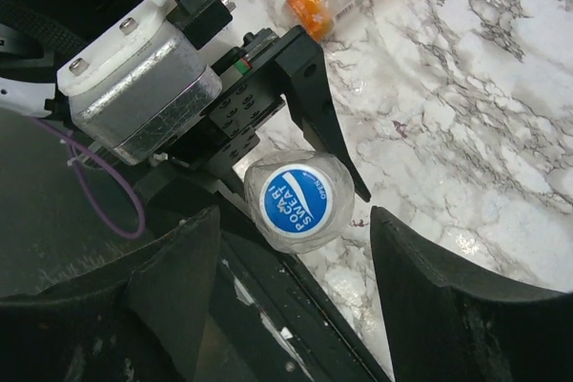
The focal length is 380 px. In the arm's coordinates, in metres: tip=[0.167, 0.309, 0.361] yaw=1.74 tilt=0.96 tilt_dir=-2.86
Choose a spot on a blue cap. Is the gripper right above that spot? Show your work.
Blue cap: pixel (296, 202)
Where the gripper would land: (293, 215)
Error right in the image ≈ 0.002 m
Error up in the image ≈ 0.006 m
Image right, in the arm's axes = (cos(yaw), sin(yaw)) = (cos(1.74), sin(1.74)) = (-0.168, 0.986)
Image up, in the arm's axes = (-sin(yaw), cos(yaw)) = (-0.986, -0.168)
Move = error right × image right + error up × image up = 0.002 × (-0.168, 0.986) + 0.006 × (-0.986, -0.168) = (-0.006, 0.001) m
Target = tip + move = (0.167, 0.309) + (-0.006, 0.001) = (0.161, 0.310) m
Distance to move = √((-0.006)² + 0.001²) = 0.006 m
Lined up (within 0.02 m)? 0.006 < 0.02, so yes
